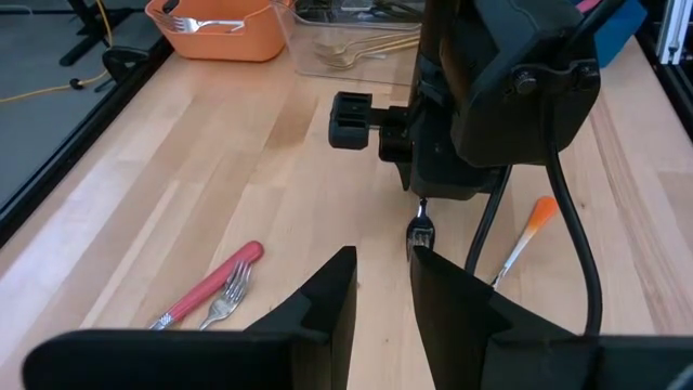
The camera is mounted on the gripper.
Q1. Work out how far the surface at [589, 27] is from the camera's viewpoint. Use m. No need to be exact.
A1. 0.13

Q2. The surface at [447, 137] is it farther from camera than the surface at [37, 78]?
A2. nope

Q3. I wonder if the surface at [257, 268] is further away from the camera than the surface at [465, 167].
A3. yep

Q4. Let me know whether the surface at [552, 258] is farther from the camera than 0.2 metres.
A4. yep

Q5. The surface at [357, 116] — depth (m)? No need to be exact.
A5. 0.29

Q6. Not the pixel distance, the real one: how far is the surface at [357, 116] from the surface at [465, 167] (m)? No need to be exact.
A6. 0.10

